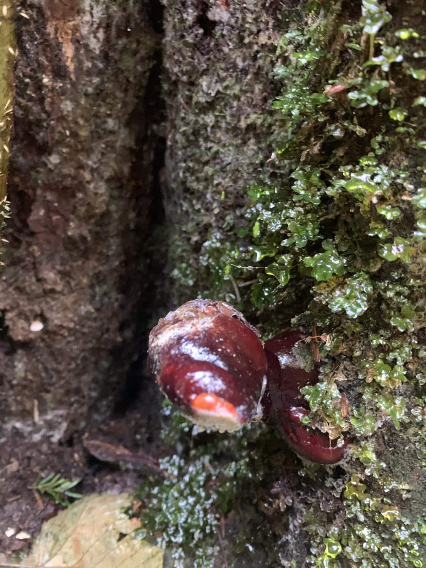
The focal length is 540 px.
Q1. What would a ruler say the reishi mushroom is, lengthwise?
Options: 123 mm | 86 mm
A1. 86 mm

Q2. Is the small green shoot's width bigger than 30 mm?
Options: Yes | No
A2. No

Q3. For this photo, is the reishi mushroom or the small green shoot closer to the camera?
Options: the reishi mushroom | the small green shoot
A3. the reishi mushroom

